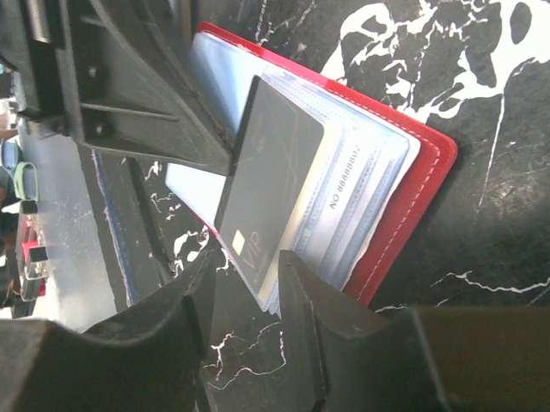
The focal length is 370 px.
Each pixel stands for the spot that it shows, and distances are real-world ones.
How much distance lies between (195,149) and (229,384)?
145mm

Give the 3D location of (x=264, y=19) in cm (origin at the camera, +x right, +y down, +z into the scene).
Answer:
(-0.5, -8.7, 17.4)

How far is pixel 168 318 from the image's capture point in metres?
0.077

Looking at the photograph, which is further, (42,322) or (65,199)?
(65,199)

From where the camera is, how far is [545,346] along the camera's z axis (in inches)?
1.30

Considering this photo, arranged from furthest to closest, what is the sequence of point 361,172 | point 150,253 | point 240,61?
point 150,253, point 240,61, point 361,172

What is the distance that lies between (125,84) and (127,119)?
0.060ft

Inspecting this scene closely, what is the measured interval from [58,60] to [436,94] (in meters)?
0.169

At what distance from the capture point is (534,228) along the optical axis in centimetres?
10.2

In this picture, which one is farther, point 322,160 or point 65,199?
point 65,199

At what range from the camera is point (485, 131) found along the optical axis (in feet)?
0.358

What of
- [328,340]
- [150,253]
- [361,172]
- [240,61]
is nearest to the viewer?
[328,340]

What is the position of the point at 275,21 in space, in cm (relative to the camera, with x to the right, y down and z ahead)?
(0.0, -8.3, 16.8)

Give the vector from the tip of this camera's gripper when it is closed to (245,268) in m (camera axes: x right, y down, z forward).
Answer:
(-0.003, 0.009, 0.030)

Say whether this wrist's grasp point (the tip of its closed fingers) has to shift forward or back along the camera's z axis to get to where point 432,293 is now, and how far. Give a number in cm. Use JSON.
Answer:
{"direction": "back", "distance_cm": 2.4}

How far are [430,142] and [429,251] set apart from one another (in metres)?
0.035

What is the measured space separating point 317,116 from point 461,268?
7.0 centimetres

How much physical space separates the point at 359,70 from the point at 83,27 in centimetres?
12.2

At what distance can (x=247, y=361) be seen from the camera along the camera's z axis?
20.9 centimetres

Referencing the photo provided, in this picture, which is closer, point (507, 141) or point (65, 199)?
point (507, 141)

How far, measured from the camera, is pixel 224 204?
7.49 inches

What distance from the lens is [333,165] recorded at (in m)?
0.134

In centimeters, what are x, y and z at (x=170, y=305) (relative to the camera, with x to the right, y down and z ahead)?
(-2.5, 2.4, 8.7)

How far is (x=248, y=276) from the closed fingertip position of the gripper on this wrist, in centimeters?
3.1

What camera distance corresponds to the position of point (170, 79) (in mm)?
169

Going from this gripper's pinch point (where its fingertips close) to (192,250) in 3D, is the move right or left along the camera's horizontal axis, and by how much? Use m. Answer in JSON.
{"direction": "left", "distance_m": 0.044}

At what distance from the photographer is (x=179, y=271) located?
26.6 cm
